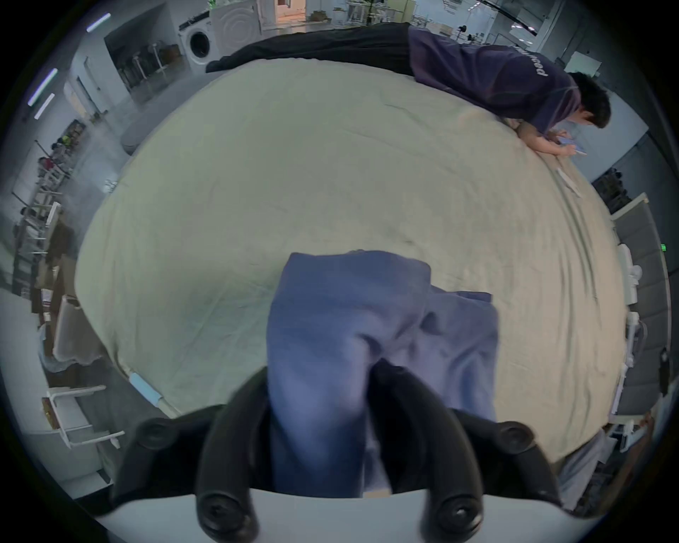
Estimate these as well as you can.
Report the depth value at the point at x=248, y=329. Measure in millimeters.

145

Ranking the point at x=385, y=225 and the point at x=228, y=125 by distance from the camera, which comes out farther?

point at x=228, y=125

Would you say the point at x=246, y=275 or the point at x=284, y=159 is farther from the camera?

point at x=284, y=159

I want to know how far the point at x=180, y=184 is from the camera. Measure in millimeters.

182

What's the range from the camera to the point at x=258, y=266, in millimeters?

160

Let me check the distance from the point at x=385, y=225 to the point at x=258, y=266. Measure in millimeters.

118

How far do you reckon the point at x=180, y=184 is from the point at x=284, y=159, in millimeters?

137

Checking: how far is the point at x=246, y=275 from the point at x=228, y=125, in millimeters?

241

